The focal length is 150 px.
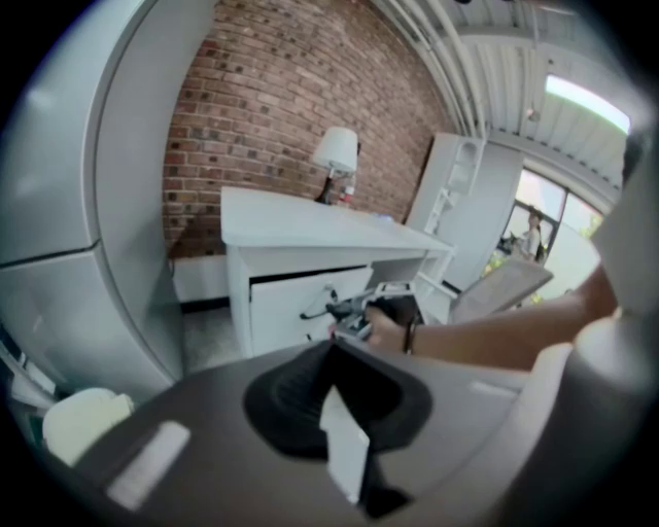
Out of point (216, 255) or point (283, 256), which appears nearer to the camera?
point (283, 256)

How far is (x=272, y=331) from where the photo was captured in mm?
312

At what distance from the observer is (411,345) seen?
195mm

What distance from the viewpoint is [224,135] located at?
1.628 ft

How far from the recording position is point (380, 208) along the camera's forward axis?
4.486 ft

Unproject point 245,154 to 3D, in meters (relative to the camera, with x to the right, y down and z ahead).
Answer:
(-0.406, -0.519, 0.598)

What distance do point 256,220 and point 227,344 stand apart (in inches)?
32.59

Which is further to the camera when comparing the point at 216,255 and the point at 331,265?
the point at 216,255

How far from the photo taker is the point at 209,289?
0.778 metres

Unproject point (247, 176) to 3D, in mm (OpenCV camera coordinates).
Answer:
(-412, -432, 658)

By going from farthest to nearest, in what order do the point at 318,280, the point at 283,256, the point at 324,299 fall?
the point at 324,299 → the point at 318,280 → the point at 283,256

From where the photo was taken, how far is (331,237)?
8.99 inches

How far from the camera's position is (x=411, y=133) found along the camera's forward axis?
1101mm

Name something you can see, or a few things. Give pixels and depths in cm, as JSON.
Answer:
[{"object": "drawer", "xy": [293, 304], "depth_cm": 30.6}, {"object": "lamp", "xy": [335, 155], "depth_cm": 56.5}]

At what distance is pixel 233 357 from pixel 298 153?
1.128 m

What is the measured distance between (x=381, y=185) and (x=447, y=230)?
1845 mm

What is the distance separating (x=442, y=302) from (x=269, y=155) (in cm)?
241.2

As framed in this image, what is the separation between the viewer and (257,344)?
308mm
